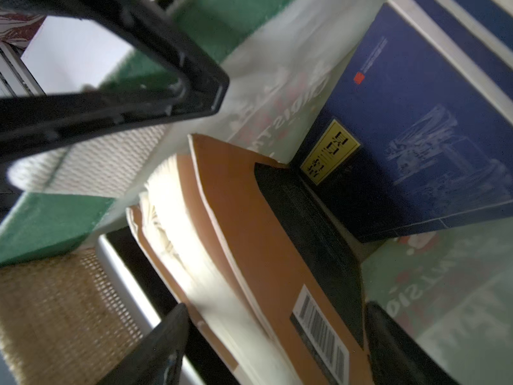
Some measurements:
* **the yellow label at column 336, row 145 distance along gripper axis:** 13.4 cm
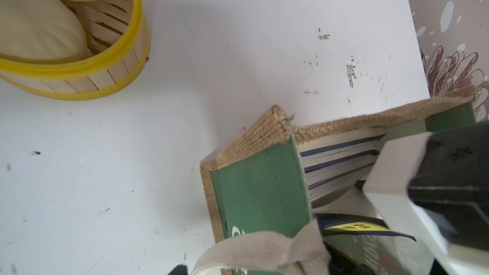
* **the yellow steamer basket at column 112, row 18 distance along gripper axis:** 20.7 cm
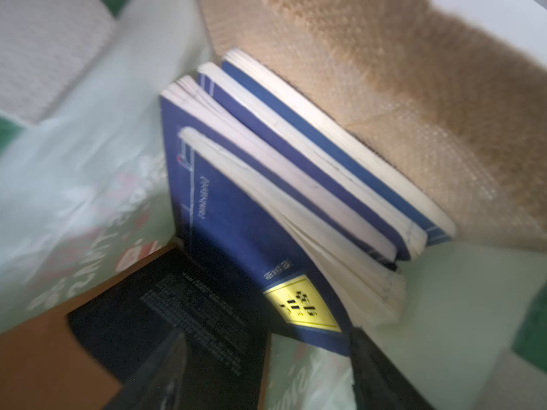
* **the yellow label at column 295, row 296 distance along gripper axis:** 4.2 cm
